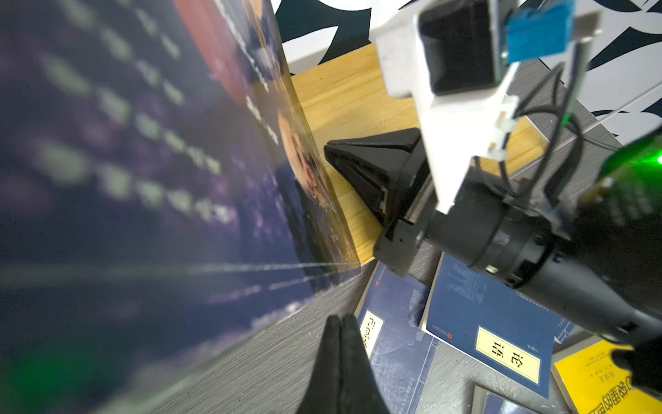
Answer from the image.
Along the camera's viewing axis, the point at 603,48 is forty-nine centimetres out.
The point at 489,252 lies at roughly thirteen centimetres from the camera.
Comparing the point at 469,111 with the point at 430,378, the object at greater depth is the point at 430,378.
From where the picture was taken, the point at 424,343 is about thirty-five centimetres away.
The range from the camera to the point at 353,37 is thirty-seven centimetres.
